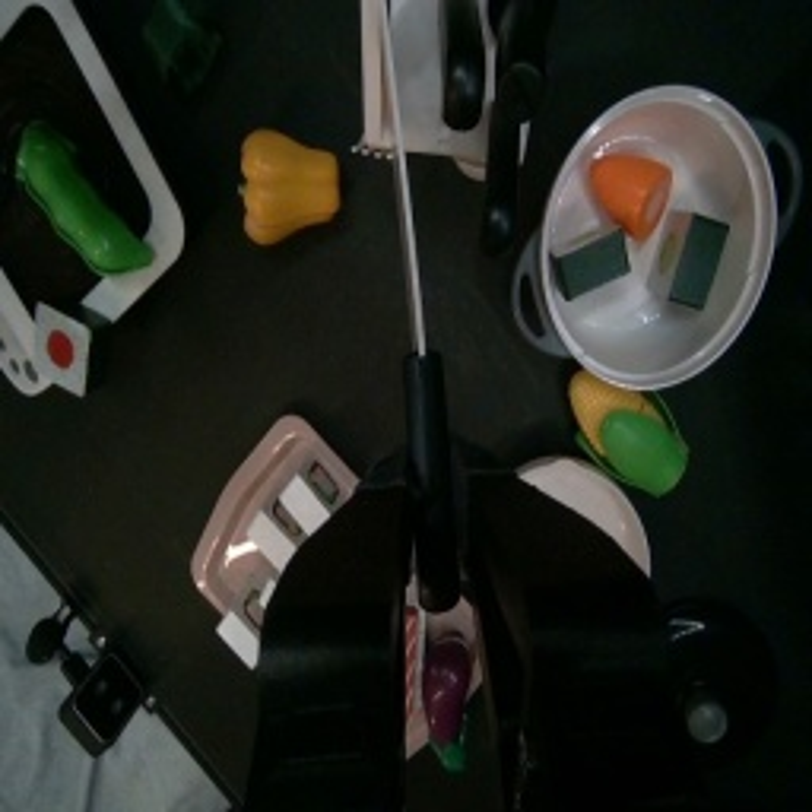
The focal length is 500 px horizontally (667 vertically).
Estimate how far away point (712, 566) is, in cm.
35.2
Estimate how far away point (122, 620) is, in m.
0.428
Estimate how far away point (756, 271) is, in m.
0.261
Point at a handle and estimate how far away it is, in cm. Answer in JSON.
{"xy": [524, 274], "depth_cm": 28.2}
